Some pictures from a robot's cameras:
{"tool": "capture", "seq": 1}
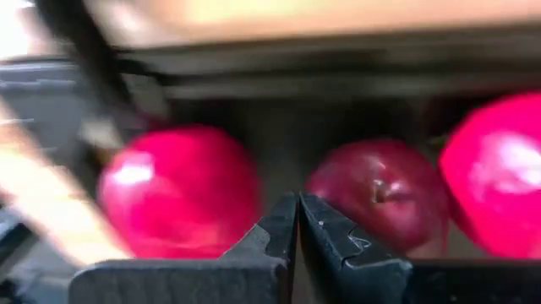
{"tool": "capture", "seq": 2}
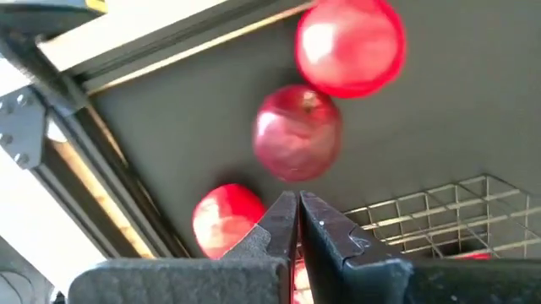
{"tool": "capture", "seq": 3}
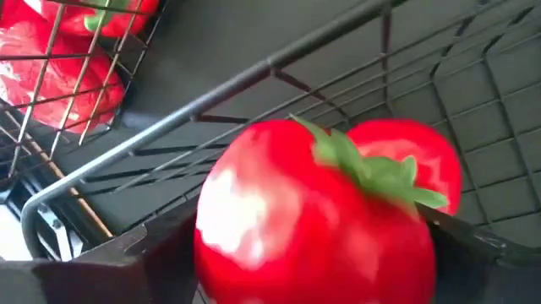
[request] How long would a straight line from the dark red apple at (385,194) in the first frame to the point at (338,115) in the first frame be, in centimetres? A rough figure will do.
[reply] 5 centimetres.
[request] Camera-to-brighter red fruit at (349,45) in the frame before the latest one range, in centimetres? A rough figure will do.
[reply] 16 centimetres.
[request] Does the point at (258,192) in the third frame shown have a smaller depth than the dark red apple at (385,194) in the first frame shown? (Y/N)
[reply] Y.
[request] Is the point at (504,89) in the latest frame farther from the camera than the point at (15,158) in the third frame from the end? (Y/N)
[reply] N.
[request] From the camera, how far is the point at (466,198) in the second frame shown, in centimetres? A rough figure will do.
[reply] 27 centimetres.
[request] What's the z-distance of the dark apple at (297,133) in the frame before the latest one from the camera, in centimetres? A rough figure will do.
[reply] 18 centimetres.
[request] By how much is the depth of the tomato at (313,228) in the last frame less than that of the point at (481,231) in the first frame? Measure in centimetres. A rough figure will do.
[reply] 3 centimetres.
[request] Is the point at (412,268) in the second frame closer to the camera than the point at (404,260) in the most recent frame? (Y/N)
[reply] Y.
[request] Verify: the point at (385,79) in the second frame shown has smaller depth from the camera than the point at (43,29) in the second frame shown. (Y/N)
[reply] Y.
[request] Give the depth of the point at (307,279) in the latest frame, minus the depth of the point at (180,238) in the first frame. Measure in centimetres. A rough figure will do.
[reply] -5 centimetres.
